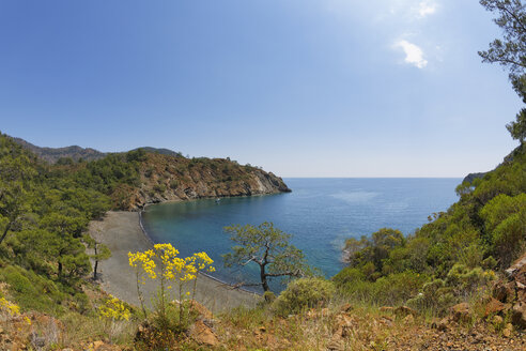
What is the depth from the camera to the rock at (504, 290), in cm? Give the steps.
Edges: (492, 292), (516, 292)
Actual size across the view ≈ 36.2 cm
Apparent size = 516 − 492 = 24 px
Focal length ≈ 240 px
Depth = focal length × actual size ÷ apparent size = 240 × 36.2 ÷ 24 = 362.0 cm
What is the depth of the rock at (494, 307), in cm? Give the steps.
Edges: (484, 307), (505, 307)
Actual size across the view ≈ 28.3 cm
Apparent size = 505 − 484 = 21 px
Depth = focal length × actual size ÷ apparent size = 240 × 28.3 ÷ 21 = 323.4 cm
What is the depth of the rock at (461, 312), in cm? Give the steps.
Edges: (450, 312), (470, 312)
Actual size across the view ≈ 28.6 cm
Apparent size = 470 − 450 = 20 px
Depth = focal length × actual size ÷ apparent size = 240 × 28.6 ÷ 20 = 343.2 cm
